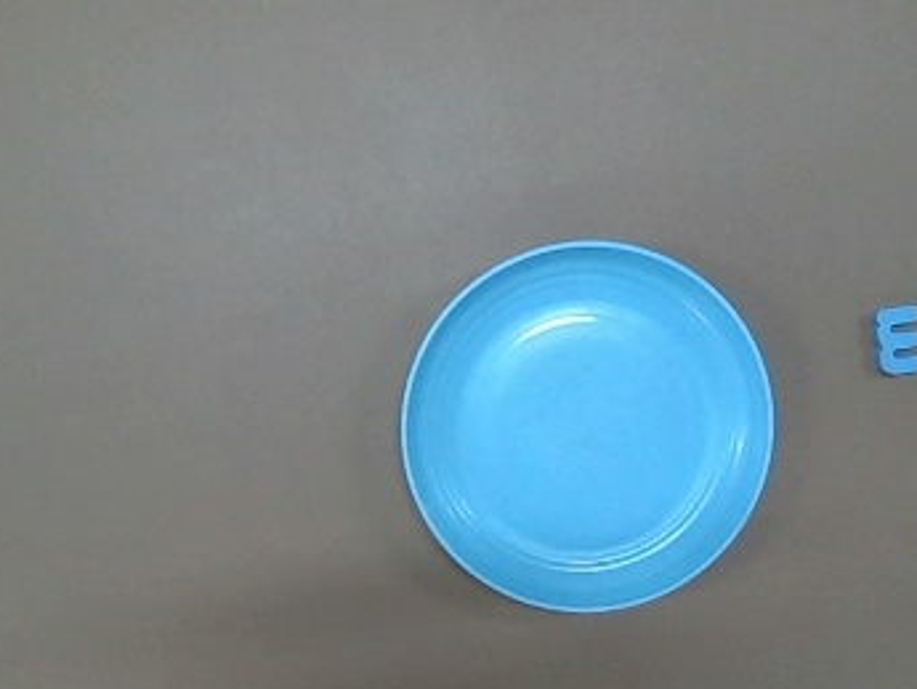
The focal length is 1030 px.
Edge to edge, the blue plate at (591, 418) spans 0.196 metres.
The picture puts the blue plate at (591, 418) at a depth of 0.562 metres.
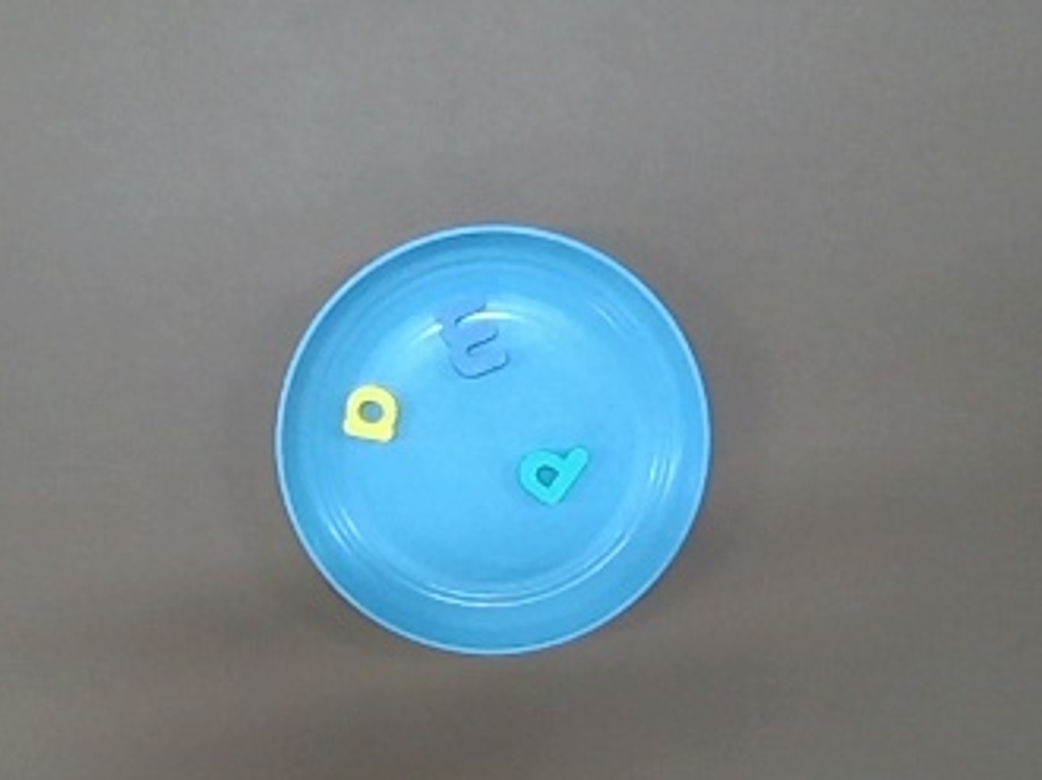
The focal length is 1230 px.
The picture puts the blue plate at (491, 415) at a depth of 0.574 metres.
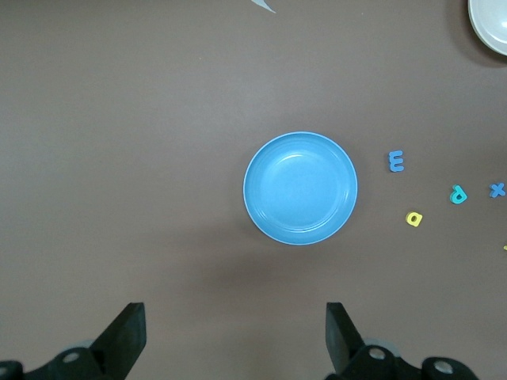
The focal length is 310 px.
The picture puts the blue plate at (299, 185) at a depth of 0.546 metres.
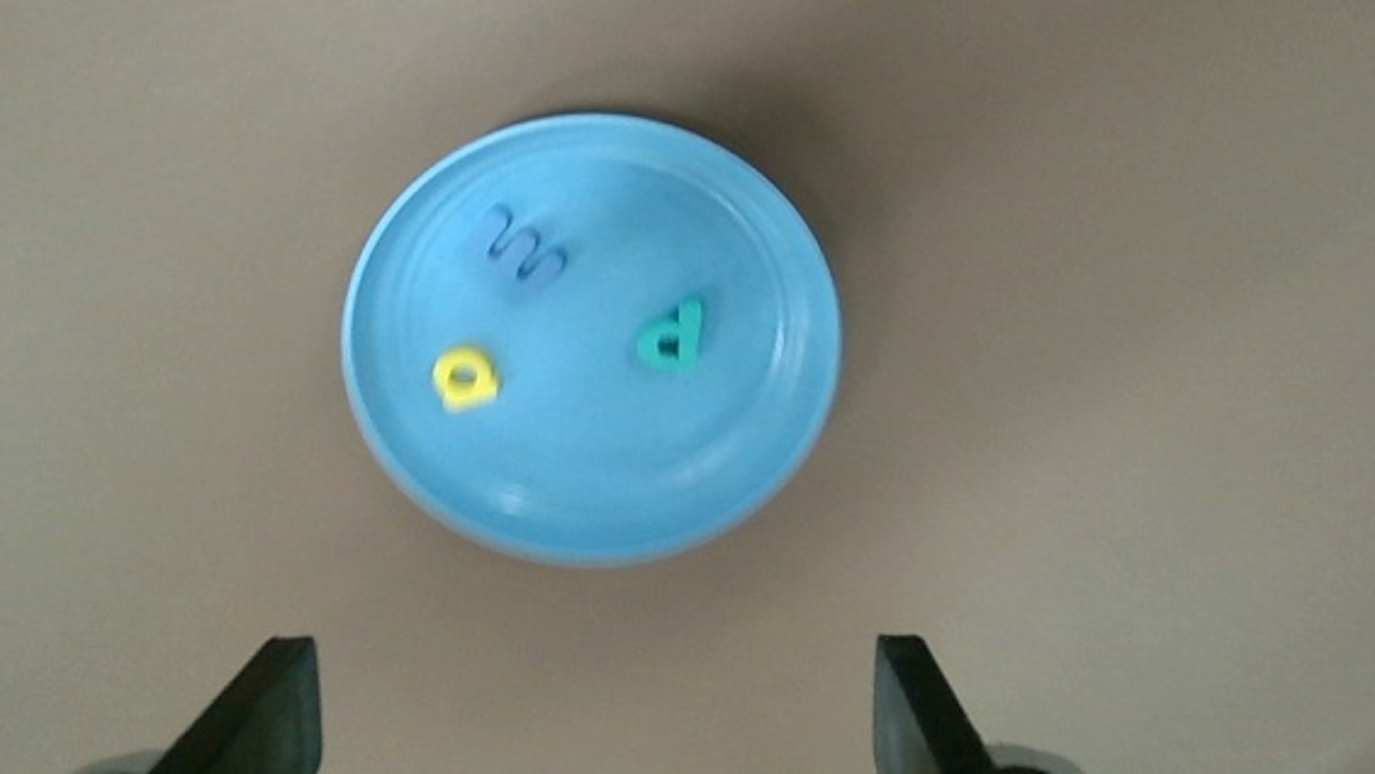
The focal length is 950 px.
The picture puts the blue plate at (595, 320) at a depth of 0.393 metres.
